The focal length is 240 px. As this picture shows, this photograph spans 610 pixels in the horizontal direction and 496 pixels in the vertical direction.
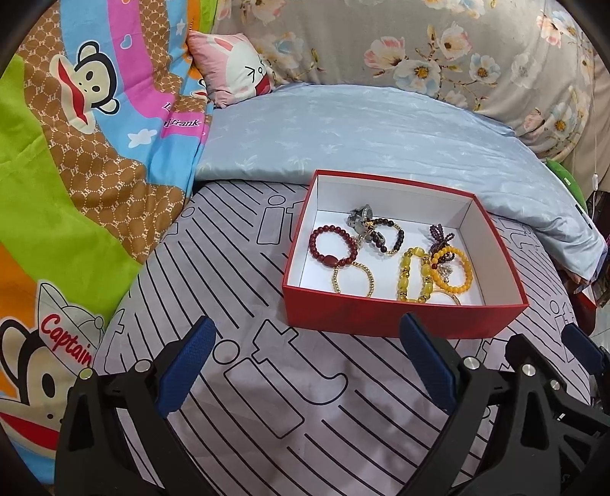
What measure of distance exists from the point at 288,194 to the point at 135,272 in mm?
262

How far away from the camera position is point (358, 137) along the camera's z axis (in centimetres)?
44.2

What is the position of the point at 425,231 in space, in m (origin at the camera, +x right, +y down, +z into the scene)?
(0.168, -0.022, 0.296)

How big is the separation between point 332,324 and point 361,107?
2.323ft

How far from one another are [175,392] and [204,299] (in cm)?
17.3

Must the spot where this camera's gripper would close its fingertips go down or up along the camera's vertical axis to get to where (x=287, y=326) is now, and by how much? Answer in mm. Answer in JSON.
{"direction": "down", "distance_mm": 39}

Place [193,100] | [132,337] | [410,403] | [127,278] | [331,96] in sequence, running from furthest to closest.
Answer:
1. [331,96]
2. [193,100]
3. [127,278]
4. [132,337]
5. [410,403]

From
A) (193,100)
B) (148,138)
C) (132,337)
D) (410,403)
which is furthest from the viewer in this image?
(193,100)

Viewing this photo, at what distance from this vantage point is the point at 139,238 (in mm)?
318

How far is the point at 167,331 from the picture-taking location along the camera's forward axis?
198mm

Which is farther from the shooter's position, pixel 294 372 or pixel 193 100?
pixel 193 100

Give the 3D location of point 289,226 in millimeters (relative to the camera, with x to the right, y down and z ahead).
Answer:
(-21, -28, 306)

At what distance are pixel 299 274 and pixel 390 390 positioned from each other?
14.1 cm

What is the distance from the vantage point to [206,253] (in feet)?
0.889

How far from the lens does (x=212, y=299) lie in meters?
0.228

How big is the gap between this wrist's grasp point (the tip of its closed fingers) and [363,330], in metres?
0.089

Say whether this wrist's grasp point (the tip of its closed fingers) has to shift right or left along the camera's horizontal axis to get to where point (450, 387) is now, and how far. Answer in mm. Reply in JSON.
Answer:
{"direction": "right", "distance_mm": 49}

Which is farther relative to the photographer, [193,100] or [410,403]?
[193,100]

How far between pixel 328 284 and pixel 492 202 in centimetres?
33.6

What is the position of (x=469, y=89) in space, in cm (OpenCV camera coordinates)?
(75.8, -72.8, 69.2)

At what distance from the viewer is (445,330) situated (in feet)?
0.571

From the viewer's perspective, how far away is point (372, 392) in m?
0.164

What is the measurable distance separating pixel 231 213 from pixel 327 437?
29.9cm

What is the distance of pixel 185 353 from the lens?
0.078 meters

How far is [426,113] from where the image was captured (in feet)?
2.251

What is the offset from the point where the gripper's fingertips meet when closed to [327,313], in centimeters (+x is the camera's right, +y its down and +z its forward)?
(1.7, 1.6, 4.7)
